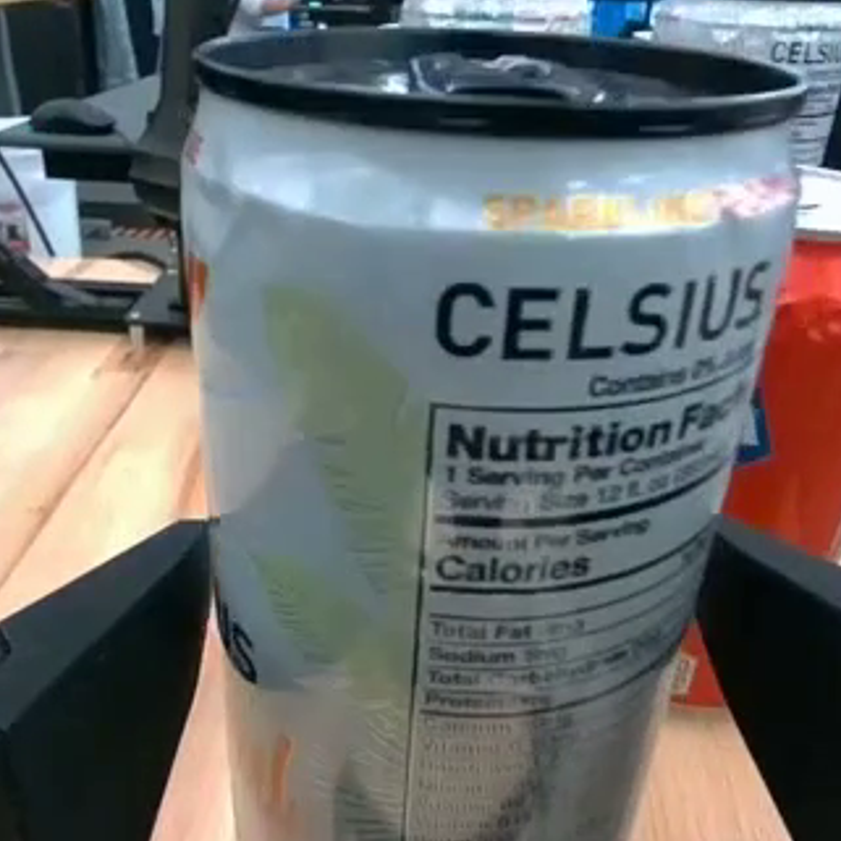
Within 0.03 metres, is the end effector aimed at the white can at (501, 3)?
No.

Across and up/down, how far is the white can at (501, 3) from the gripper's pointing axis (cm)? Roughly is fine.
2 centimetres to the right, 8 centimetres up.

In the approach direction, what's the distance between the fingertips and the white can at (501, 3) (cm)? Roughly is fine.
Approximately 16 centimetres.

